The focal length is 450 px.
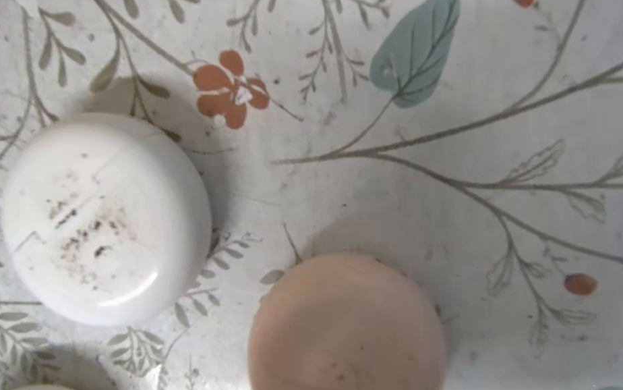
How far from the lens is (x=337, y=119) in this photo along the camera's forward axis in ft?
0.394

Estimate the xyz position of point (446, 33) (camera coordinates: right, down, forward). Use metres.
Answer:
(0.034, -0.038, 0.113)

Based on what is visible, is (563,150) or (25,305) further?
(25,305)

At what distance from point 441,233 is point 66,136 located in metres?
0.094

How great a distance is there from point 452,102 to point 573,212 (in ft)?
0.138

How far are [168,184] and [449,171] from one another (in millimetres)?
70

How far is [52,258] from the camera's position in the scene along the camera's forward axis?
11.5cm

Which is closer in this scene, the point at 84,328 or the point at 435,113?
the point at 435,113

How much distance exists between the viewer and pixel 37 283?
0.117 m

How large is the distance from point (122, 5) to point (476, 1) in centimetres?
9.2

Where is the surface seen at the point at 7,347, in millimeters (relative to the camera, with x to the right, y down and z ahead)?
(-90, 43, 145)

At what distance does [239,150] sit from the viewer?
125 mm

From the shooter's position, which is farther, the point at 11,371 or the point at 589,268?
the point at 11,371

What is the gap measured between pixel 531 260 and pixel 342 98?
2.54 inches

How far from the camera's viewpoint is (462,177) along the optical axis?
0.116 metres

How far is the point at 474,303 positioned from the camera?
12.0 centimetres

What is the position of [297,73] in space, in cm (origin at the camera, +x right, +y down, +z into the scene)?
(-0.3, -2.9, 12.0)

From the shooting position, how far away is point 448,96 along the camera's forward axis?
0.376ft

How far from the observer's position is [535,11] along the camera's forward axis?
109 millimetres

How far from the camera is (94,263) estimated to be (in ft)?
0.371

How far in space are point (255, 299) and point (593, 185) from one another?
96 millimetres
